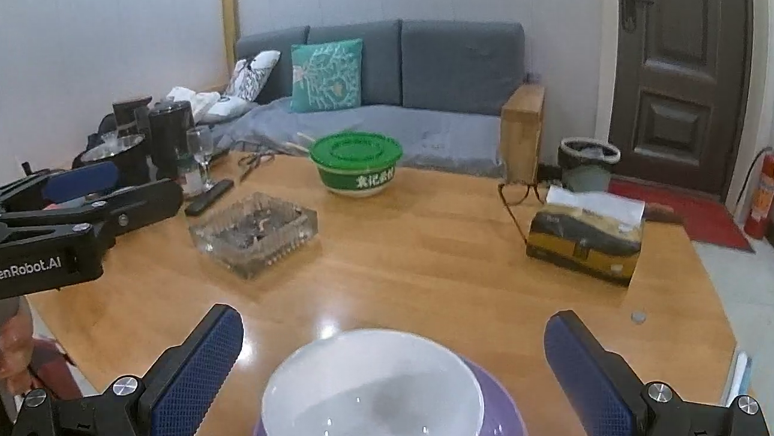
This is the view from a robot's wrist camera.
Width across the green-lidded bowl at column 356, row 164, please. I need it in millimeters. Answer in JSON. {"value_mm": 139}
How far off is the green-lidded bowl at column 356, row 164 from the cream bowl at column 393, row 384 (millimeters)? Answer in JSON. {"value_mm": 469}
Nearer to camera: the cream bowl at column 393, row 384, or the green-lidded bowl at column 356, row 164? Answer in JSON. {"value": "cream bowl"}
